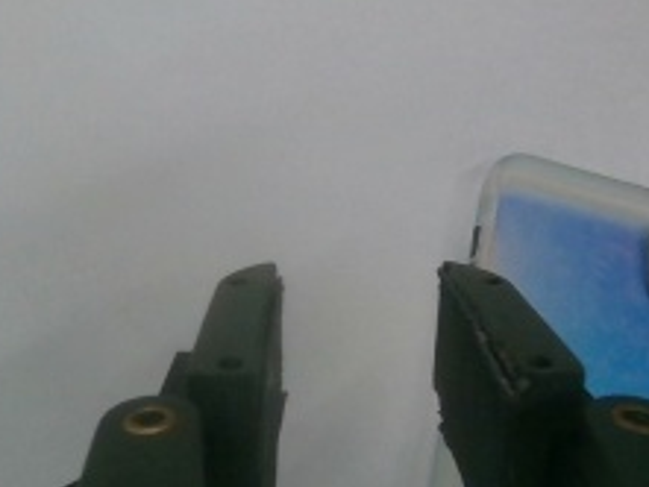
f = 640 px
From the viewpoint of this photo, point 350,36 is 23.7 centimeters away.
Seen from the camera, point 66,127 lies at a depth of 19.0 centimeters.
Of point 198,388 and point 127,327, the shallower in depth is point 198,388.
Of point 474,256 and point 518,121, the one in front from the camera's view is point 474,256.
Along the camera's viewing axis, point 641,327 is 17.8 centimeters out.
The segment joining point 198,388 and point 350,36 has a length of 18.7 centimeters.
